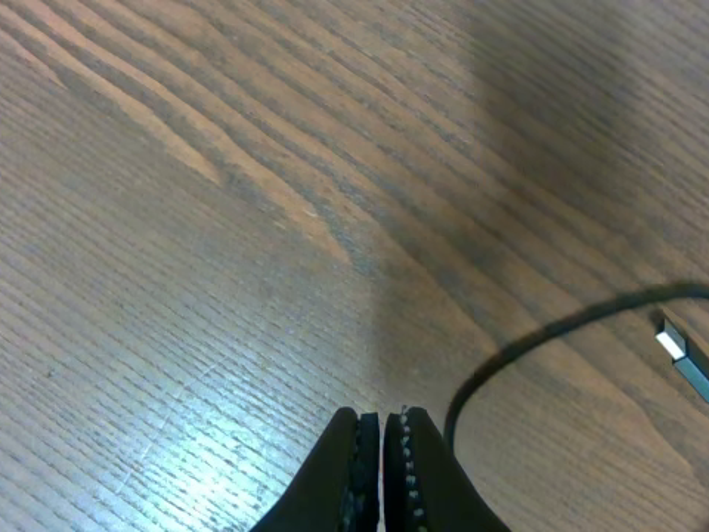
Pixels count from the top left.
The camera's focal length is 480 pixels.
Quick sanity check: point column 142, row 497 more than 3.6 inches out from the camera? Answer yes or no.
yes
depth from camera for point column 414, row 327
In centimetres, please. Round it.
19
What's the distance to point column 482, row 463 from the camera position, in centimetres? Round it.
18
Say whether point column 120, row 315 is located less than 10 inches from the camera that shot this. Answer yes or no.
yes
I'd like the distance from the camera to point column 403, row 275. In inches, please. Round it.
7
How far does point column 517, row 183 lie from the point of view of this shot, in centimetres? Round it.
19
